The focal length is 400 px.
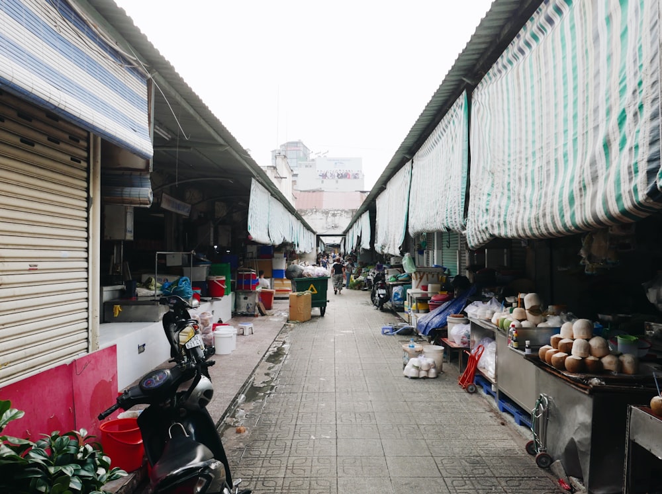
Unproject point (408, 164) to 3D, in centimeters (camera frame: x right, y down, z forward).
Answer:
(181, -193, 938)

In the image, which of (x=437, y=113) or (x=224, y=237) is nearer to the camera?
(x=437, y=113)

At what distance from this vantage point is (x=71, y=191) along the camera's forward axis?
12.1 feet

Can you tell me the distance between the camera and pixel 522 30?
3828 mm

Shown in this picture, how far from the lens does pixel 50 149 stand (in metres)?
3.43

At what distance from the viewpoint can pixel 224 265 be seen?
11148 millimetres

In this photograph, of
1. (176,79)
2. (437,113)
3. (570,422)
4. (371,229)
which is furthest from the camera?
(371,229)

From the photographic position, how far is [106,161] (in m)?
4.65

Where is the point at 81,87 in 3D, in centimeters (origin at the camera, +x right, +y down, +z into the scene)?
(-201, -128, 321)

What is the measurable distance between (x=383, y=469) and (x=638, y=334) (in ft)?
10.2

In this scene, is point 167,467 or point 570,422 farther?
point 570,422

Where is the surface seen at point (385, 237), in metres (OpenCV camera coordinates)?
(1.69, -0.29, 12.39)

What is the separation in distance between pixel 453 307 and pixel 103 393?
6264mm

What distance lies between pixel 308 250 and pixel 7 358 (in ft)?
74.3

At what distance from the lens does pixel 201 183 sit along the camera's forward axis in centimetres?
1244

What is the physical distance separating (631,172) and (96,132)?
3.90 m

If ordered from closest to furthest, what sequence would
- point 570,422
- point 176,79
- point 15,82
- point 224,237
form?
point 15,82, point 570,422, point 176,79, point 224,237

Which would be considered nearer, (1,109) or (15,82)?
(15,82)

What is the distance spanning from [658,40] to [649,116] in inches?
15.7

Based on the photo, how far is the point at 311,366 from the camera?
25.3ft

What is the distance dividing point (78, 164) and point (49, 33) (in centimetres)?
121

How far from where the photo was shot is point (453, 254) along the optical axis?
35.1ft

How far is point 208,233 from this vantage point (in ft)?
44.0
